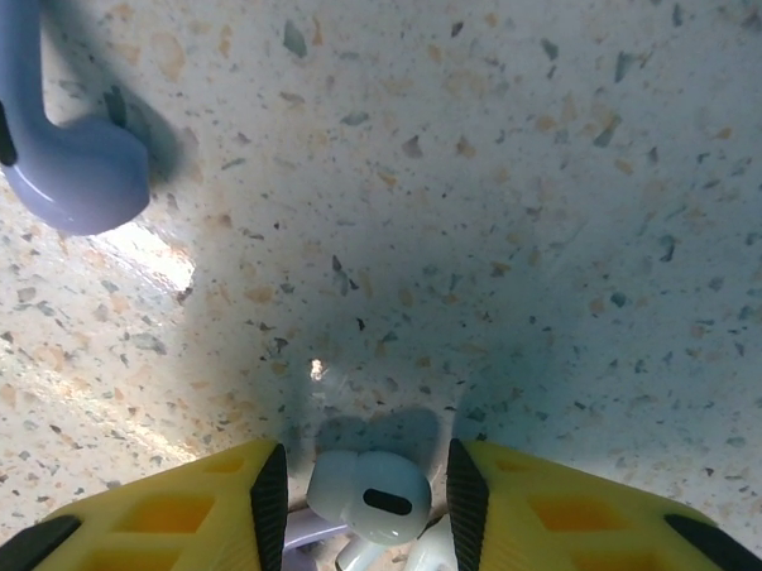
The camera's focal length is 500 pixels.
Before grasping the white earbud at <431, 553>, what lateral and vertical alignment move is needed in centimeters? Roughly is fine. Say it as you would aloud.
right one centimetre / down two centimetres
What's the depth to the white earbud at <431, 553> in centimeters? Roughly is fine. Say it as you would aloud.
ten centimetres
